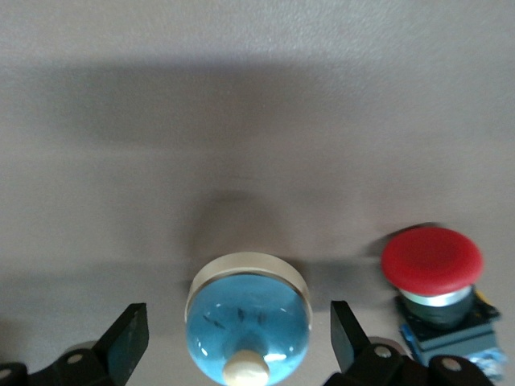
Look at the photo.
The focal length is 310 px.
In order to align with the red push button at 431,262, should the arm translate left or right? right
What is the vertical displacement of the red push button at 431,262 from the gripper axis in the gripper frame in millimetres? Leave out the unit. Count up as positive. 36
